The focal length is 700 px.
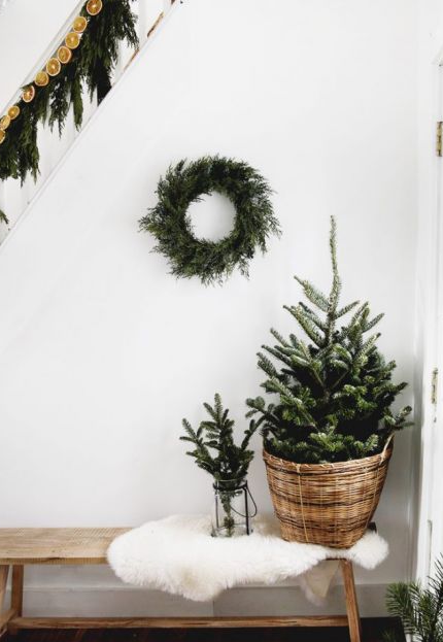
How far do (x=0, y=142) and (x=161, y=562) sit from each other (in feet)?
5.15

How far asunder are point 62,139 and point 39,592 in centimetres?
188

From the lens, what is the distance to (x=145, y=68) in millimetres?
2456

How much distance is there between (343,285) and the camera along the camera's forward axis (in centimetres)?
277

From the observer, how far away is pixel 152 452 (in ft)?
9.54

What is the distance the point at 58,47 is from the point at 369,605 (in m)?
2.43

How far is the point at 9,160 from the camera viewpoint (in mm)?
2437

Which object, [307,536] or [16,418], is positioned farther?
[16,418]

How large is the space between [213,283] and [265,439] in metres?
0.66

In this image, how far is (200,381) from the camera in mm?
2863

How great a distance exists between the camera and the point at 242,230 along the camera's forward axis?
268 centimetres

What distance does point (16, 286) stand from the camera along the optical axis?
105 inches

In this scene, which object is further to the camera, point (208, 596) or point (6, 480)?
point (6, 480)

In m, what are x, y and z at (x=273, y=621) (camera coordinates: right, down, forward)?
(0.20, 1.14, 2.65)

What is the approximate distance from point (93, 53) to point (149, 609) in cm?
218

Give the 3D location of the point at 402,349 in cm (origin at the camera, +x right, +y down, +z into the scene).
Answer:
(72, 11, 276)

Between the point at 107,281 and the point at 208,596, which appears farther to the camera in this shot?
the point at 107,281

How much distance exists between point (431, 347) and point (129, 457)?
51.6 inches

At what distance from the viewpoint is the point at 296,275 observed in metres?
2.78

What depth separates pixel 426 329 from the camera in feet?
8.04

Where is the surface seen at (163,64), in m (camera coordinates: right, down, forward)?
(-0.21, -0.90, 2.48)
